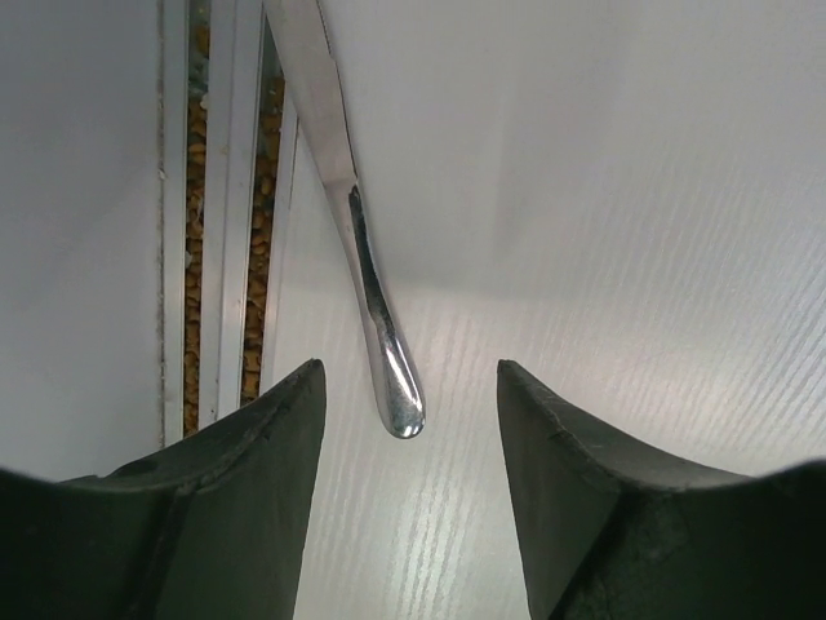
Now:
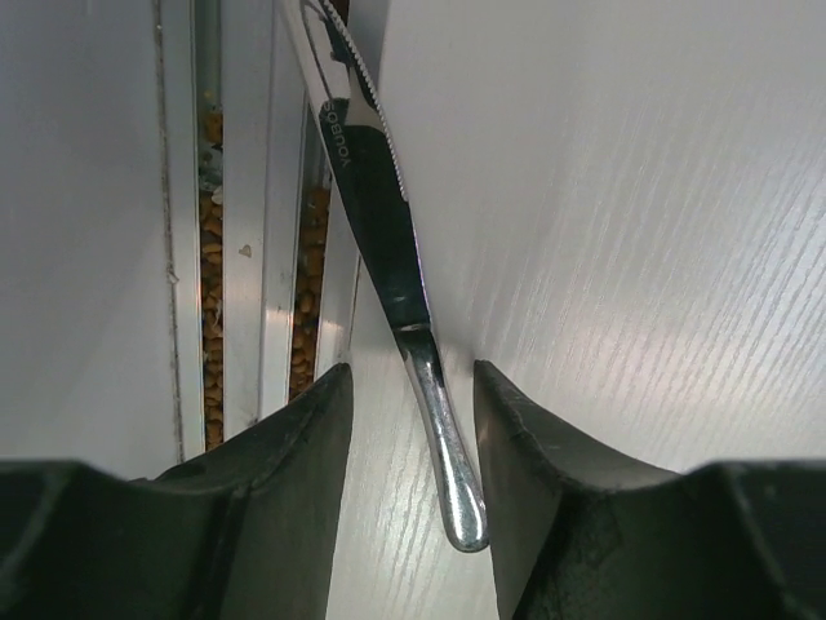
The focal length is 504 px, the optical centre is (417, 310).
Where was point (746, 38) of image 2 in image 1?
out of view
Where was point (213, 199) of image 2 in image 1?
[201, 104]
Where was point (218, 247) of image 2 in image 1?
[202, 147]
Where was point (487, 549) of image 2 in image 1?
[421, 442]
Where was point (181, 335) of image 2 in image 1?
[166, 230]
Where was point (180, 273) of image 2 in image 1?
[168, 170]
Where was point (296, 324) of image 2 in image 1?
[256, 206]
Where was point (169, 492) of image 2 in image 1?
on the gripper
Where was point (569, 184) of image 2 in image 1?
[479, 58]
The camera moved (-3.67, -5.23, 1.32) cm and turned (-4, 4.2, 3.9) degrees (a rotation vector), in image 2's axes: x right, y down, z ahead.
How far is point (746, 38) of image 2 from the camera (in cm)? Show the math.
In image 1: out of view, so can't triangulate
Depth by eye ≈ 11.5 cm
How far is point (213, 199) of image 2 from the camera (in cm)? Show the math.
In image 1: (201, 104)
Lens distortion: small
Corrected for the turn = (201, 104) rotated by (4, -4.2, -3.9) degrees = (132, 71)
Parallax in y = 71 - 199 = -128 px
Pixels from centre = 71 - 310 = -239 px
Depth = (focal length * move down - pixels from centre * move ahead) / parallax = (504 * (-5.23) - (-239) * 1.32) / (-128) = (-2635.92 - (-315.48)) / (-128) = -2320.44 / (-128) = 18.1 cm
